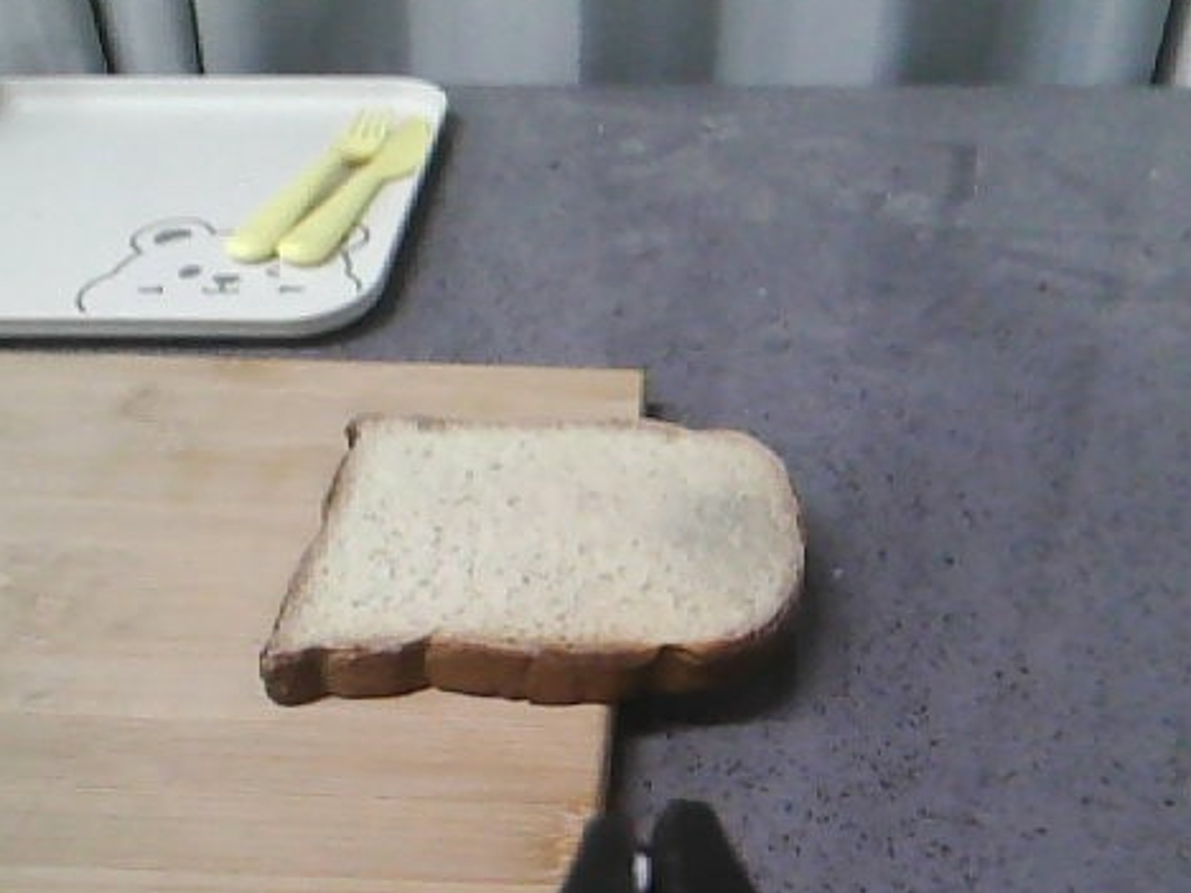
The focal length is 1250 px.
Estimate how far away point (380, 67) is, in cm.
76.5
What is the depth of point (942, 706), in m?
0.34
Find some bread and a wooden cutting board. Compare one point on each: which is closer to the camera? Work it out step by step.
Bread: at (512, 560), depth ~ 33.9 cm
Wooden cutting board: at (77, 795), depth ~ 30.0 cm
Depths: 30.0 < 33.9
Closer to the camera: wooden cutting board
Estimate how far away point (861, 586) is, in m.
0.38
